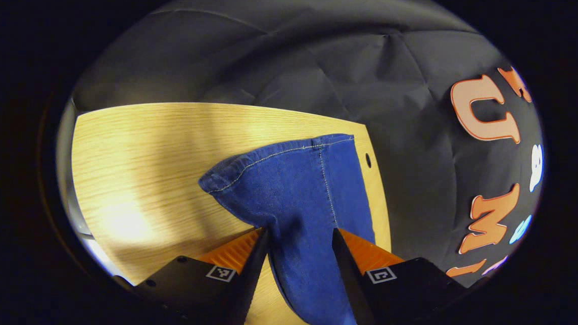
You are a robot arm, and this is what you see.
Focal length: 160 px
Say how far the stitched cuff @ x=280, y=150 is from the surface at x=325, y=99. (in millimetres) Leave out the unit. 627
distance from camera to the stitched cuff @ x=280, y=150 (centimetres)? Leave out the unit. 20.5
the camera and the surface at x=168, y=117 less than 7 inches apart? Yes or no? yes
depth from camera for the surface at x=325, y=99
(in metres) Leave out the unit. 0.708
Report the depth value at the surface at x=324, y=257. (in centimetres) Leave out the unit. 19.9
